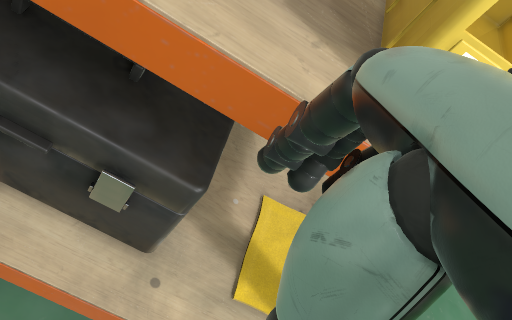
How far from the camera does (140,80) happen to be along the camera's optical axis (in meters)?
0.565

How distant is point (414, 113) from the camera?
95mm

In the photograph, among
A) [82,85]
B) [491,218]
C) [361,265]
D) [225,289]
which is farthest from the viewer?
[225,289]

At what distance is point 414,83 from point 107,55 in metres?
0.512

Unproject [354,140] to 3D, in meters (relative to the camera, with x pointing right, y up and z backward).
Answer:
(0.040, 0.008, -0.198)

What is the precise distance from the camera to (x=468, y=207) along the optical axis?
72 mm

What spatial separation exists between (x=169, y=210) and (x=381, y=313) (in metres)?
0.486

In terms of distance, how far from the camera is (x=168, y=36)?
10.90 inches

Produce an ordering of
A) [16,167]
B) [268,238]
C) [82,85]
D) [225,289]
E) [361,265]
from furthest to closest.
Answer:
1. [268,238]
2. [225,289]
3. [16,167]
4. [82,85]
5. [361,265]

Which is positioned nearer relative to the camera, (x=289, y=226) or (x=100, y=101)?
(x=100, y=101)

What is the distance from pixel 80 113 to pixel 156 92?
0.319ft

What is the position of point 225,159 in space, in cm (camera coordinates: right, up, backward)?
(-5.0, 0.1, -80.9)

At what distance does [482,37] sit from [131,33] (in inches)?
13.86

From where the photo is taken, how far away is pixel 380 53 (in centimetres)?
12.8

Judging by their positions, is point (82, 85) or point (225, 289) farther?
point (225, 289)

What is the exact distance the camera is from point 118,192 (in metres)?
0.530

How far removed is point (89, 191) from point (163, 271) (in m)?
0.160

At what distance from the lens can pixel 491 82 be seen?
88mm

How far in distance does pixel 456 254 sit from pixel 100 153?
0.482m

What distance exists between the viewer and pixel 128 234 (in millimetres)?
621

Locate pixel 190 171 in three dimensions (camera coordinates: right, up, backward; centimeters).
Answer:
(-7.1, -1.2, -53.2)

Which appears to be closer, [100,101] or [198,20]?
[198,20]

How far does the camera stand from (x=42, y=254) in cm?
58.6
